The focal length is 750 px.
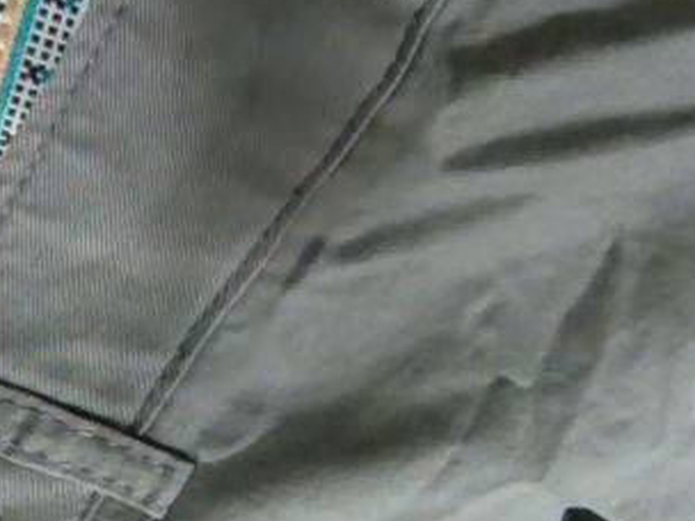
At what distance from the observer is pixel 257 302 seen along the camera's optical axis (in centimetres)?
12.7

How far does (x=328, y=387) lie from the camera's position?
138 mm

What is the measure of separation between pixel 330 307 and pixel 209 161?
0.112ft

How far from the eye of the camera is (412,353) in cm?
14.0

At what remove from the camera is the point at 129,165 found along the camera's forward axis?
0.111 m

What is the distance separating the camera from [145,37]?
10.5 cm

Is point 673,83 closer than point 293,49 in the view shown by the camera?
No

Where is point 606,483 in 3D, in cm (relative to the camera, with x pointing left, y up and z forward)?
(-5.9, -5.1, 17.2)

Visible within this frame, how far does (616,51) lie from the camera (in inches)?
5.08

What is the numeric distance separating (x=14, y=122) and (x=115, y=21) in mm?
20

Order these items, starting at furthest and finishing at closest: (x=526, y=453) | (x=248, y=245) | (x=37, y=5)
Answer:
(x=526, y=453) → (x=248, y=245) → (x=37, y=5)

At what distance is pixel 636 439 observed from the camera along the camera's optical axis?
0.554 ft

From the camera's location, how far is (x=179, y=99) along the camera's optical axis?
110 millimetres

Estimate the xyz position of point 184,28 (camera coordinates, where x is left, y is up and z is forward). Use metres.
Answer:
(0.024, 0.033, 0.106)

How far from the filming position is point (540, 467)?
163 mm

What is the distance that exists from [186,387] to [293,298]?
0.081ft

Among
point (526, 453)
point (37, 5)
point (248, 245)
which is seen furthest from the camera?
point (526, 453)

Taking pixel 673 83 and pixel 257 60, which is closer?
pixel 257 60

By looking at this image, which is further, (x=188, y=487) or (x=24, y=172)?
(x=188, y=487)

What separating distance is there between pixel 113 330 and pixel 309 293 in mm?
34

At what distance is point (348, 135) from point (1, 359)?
0.220 ft

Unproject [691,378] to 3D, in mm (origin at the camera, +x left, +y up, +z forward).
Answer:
(-74, -26, 166)
